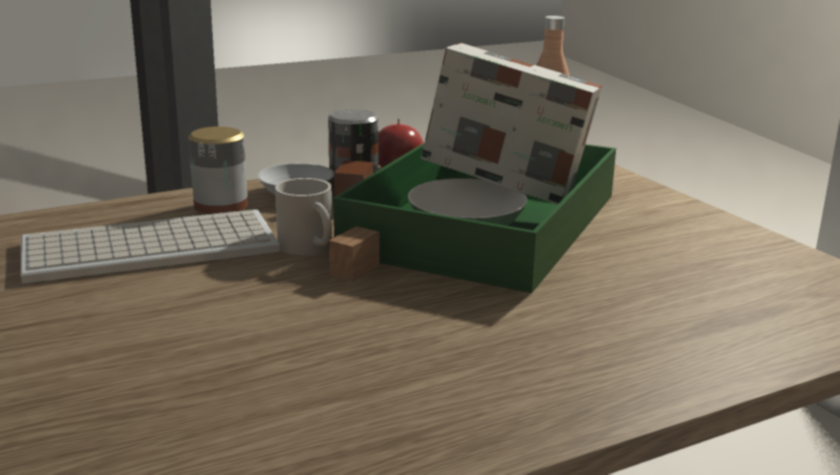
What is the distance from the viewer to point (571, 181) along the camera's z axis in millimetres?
1289

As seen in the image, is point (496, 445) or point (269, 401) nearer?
point (496, 445)

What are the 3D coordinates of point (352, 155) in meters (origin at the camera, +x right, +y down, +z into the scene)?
(-0.099, -0.119, 1.401)

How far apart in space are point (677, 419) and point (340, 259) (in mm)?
440

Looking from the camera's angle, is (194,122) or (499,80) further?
(194,122)

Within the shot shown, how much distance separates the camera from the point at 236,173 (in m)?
1.306

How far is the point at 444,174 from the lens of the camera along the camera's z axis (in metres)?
1.489

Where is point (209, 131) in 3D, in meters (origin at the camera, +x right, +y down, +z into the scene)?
(-0.289, -0.146, 1.317)

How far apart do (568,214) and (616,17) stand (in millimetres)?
4785

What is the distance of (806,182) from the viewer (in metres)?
3.948

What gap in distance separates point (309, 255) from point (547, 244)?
11.64 inches

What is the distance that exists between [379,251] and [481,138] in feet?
0.757

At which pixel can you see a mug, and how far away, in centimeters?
[303, 216], 118.0 centimeters

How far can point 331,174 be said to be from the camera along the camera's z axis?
1.412 m

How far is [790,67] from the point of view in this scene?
4.363m

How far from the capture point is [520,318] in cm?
104.6

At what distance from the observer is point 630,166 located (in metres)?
4.108

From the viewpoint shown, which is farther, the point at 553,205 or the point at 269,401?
the point at 553,205
